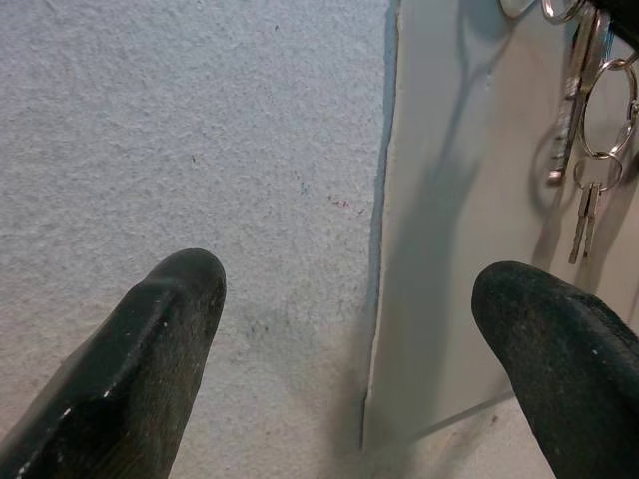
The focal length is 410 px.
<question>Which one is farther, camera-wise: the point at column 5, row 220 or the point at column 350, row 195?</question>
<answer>point at column 350, row 195</answer>
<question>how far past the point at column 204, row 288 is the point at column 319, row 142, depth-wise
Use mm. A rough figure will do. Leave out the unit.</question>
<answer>63</answer>
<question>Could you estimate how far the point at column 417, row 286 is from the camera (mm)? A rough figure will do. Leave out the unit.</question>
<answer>189</answer>
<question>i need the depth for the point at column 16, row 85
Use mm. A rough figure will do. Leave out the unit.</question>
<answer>102</answer>
